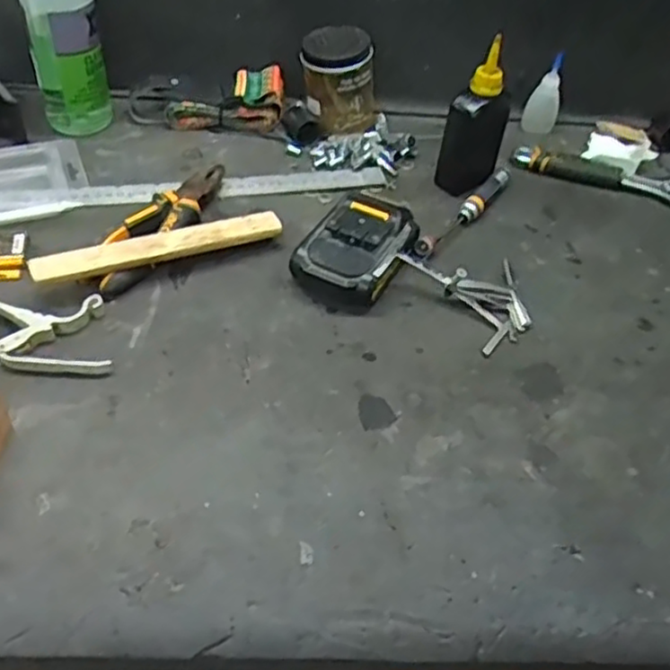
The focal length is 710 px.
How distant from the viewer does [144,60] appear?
0.73 m

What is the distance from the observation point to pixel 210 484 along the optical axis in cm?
45.2

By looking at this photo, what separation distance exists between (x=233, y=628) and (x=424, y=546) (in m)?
0.12

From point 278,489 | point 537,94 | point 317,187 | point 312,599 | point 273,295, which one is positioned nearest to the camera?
point 312,599

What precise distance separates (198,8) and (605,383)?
533mm

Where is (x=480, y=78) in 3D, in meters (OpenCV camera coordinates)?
(0.130, -0.229, 0.635)

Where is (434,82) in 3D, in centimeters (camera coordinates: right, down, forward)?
(10.7, -27.4, 76.8)

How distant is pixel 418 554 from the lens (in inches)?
16.98

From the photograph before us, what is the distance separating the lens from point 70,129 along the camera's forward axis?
0.73 m

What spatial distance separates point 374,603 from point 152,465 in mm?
165

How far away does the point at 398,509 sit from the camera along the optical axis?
1.479 feet

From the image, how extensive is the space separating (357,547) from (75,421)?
0.682 ft

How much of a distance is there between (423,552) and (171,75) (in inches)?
22.06

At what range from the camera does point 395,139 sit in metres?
0.73

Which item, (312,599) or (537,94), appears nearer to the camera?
(312,599)

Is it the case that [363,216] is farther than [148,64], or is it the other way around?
[148,64]

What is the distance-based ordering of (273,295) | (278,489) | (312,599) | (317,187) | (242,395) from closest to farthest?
(312,599)
(278,489)
(242,395)
(273,295)
(317,187)

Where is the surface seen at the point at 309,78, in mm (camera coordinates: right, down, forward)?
(-26, -260, 719)

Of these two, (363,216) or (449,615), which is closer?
(449,615)

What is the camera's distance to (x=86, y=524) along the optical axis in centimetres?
42.8

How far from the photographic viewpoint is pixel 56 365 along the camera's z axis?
500 mm

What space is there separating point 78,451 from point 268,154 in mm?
383

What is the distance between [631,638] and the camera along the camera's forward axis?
402 mm
